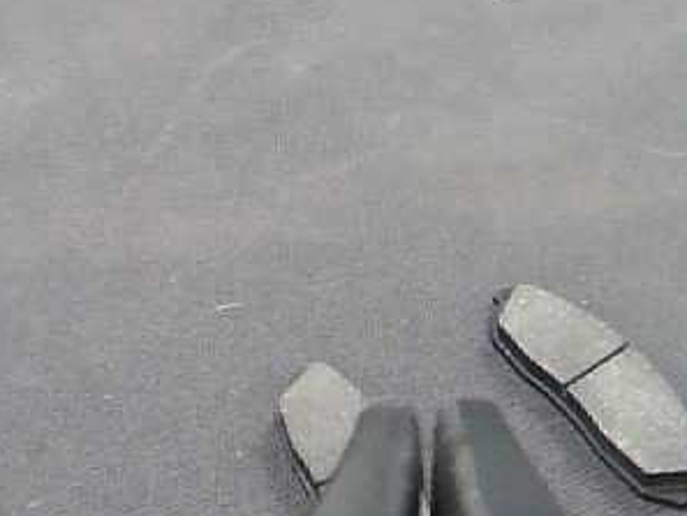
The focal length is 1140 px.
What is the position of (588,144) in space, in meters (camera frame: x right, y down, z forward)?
(0.114, -0.053, 0.522)

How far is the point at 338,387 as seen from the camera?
1.372 feet

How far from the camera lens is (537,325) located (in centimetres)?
43.1

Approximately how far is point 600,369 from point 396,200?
13.3cm

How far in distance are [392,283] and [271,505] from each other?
0.361 feet

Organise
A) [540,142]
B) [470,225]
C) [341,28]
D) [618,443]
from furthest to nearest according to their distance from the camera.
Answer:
[341,28] > [540,142] > [470,225] > [618,443]

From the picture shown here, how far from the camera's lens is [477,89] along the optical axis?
55.7 centimetres

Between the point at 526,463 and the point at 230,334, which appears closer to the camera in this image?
the point at 526,463

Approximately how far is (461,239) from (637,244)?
0.074 metres

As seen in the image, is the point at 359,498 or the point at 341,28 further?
the point at 341,28

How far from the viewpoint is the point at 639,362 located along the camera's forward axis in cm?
41.3

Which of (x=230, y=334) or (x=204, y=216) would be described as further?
(x=204, y=216)

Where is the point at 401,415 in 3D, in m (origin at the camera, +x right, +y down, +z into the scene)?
(0.006, 0.017, 0.125)

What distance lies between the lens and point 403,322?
17.88 inches

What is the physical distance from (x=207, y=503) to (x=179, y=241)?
13.3cm

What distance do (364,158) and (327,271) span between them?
0.242 feet

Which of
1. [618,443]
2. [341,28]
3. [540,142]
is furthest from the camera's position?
[341,28]

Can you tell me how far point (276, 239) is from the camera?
494 millimetres

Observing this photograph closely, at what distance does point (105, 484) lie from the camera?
0.415 metres

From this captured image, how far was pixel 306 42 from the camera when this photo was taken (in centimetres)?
59.7

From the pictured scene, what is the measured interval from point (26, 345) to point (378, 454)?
0.373 metres

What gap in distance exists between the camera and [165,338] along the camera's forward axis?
45.9 centimetres

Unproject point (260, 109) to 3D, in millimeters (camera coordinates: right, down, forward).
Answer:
(-40, -73, 560)
